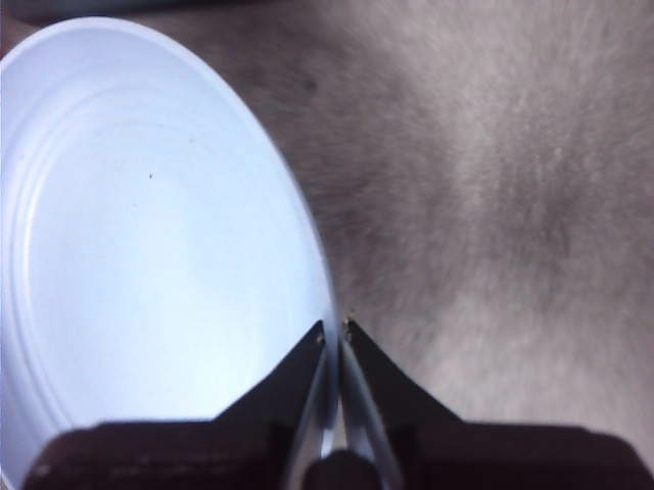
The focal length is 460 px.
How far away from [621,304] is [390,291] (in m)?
0.07

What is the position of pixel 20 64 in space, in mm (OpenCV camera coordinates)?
(-114, -65, 167)

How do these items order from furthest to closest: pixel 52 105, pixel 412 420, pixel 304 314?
pixel 52 105 > pixel 304 314 > pixel 412 420

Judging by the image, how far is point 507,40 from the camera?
0.507 ft

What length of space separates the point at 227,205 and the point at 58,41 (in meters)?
0.08

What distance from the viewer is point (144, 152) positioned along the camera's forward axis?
0.17m

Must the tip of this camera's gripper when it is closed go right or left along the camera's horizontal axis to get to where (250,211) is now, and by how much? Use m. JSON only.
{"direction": "left", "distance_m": 0.029}

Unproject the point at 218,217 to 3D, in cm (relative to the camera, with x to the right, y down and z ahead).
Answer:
(-4.1, -0.9, 16.2)

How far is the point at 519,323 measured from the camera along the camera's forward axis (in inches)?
6.15

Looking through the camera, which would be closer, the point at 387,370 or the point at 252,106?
the point at 387,370

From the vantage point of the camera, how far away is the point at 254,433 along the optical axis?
56mm

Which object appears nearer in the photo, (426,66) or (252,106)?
(426,66)

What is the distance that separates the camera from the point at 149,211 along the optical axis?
0.571 ft

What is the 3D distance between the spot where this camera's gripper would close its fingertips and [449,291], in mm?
59

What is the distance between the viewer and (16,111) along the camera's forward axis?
7.08 inches

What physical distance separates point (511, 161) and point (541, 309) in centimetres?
5.1

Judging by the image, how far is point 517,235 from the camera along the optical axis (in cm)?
15.6

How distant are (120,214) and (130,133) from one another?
0.03m

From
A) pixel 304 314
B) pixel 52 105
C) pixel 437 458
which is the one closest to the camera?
pixel 437 458

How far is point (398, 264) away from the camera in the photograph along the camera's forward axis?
17.3 cm

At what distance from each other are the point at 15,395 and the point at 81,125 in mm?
123

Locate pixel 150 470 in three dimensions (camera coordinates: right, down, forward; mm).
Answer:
(-21, 26, 53)

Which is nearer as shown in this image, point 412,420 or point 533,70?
point 412,420

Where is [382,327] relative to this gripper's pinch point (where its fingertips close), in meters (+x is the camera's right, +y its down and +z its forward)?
(0.017, 0.002, 0.053)

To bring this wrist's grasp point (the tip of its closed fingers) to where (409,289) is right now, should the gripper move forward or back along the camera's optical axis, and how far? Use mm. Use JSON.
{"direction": "forward", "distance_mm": 48}

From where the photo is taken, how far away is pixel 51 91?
173mm
